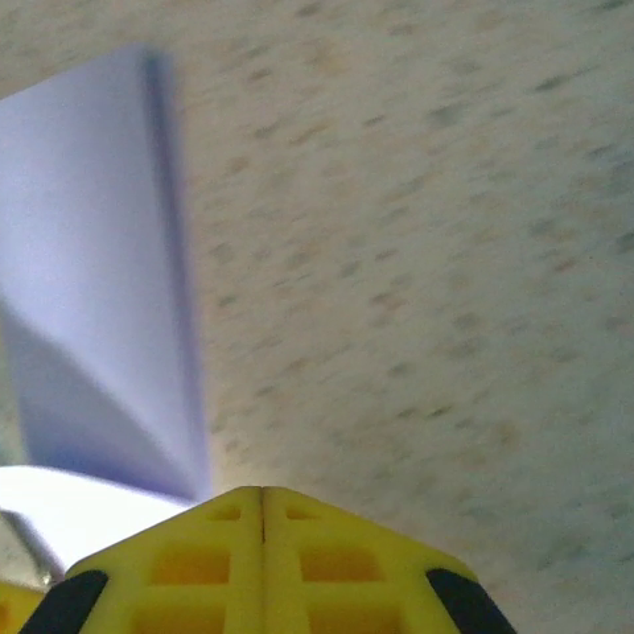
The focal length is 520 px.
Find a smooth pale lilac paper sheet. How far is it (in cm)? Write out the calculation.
Location: (74, 157)
Opposite edges: (64, 73), (108, 481)
Size in the image = √((108 − 64)² + (481 − 73)²) = 410 px
Real size ≈ 12.0 cm
Depth = focal length × real size / size in the image = 520 × 12.0 / 410 = 15.2 cm
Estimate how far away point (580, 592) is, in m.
0.082
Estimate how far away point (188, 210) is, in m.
0.120
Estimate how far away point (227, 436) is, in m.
0.125
